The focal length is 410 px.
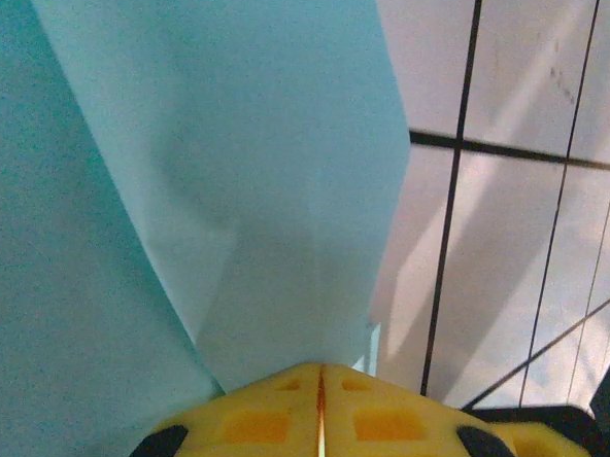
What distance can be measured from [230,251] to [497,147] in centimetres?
10.2

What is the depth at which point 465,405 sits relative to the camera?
15.8 centimetres

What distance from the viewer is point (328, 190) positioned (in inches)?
3.52

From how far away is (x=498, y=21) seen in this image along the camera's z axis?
12.0 centimetres

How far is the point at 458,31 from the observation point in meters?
0.11

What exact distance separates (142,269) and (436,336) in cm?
10.0

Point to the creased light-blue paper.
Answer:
(243, 139)

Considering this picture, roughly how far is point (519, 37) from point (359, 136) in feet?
0.27

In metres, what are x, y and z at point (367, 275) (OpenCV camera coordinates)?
(0.016, 0.012, 0.102)

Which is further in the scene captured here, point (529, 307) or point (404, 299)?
point (529, 307)

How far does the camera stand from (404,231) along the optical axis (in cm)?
10.8

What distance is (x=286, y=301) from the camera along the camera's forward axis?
0.09 meters

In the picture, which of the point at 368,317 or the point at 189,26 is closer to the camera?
the point at 189,26

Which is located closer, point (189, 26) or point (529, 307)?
point (189, 26)

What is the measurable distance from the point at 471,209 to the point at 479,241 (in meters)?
0.01

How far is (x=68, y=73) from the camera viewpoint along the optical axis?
53 mm

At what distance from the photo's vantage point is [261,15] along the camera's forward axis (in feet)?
0.23

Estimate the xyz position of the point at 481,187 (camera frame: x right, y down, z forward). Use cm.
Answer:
(5.8, -1.3, 13.3)
